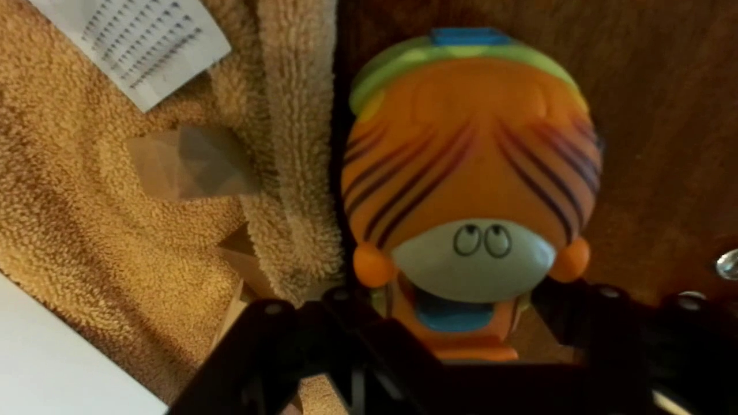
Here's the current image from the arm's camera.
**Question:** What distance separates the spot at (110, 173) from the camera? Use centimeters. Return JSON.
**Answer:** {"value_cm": 16.3}

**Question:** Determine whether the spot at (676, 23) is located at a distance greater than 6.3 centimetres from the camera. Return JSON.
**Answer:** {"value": true}

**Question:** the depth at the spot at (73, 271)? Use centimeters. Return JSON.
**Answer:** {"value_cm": 17.9}

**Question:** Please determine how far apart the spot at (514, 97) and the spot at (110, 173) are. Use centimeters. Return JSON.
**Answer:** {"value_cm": 14.9}

